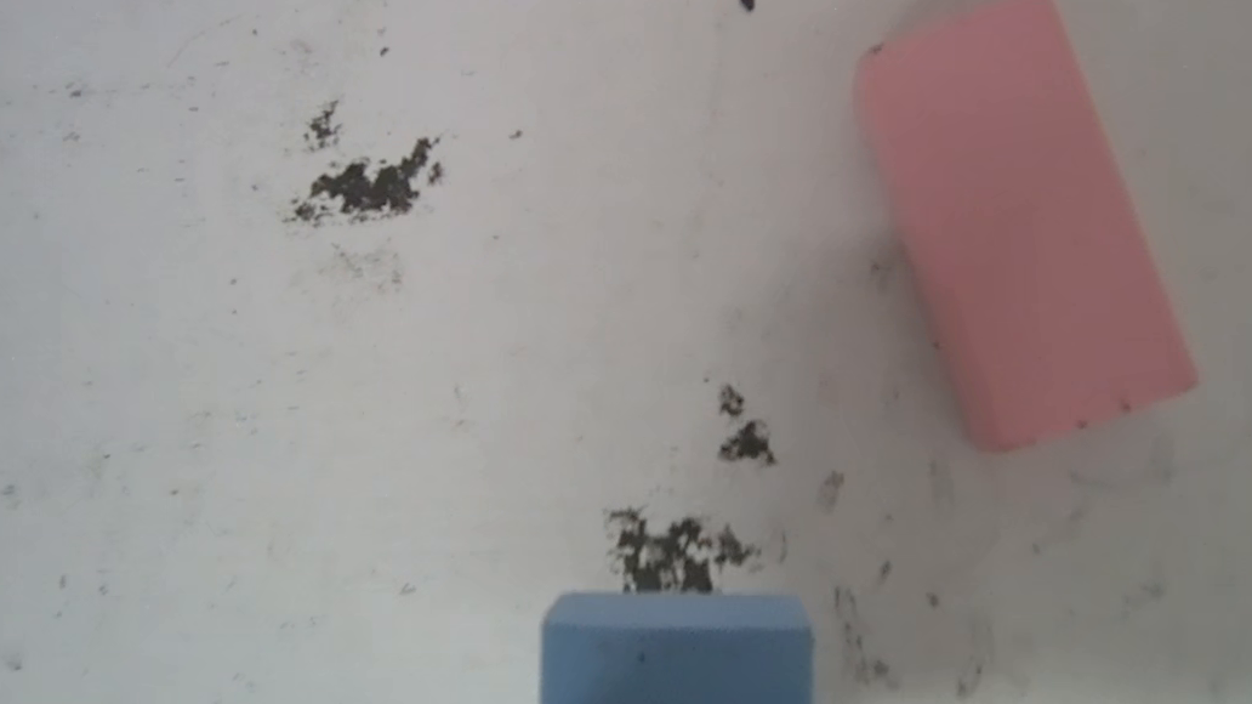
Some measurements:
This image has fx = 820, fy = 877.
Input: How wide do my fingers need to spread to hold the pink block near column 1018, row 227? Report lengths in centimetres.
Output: 3.2 cm.
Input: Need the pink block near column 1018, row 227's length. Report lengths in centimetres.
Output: 5.9 cm.
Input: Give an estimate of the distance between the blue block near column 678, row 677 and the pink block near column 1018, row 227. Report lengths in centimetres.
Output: 7.8 cm.
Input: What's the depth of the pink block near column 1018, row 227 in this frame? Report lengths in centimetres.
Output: 12.0 cm.
